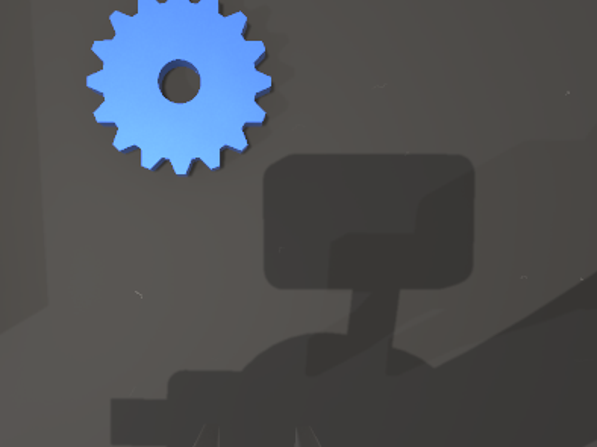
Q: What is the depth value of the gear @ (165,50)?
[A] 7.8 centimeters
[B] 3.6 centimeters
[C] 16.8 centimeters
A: C
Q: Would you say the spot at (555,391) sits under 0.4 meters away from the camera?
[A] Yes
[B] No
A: A
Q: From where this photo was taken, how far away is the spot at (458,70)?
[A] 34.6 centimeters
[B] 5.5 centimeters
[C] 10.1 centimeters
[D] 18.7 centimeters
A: D
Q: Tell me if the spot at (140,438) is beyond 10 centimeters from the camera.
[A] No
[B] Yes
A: B
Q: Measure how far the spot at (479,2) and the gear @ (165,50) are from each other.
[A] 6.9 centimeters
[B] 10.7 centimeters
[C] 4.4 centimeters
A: B
